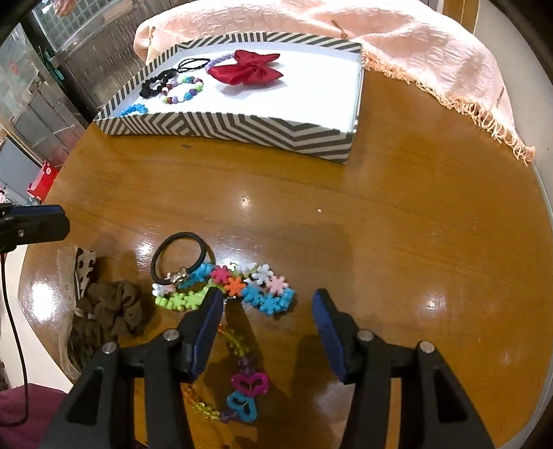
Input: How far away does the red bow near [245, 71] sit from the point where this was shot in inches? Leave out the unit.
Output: 7.9
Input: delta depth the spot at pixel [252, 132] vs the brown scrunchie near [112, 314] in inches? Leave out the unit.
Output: 2.3
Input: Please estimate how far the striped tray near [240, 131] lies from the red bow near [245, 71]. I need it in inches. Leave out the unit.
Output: 4.0
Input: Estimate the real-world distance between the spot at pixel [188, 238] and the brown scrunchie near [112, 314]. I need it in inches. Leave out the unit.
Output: 3.2
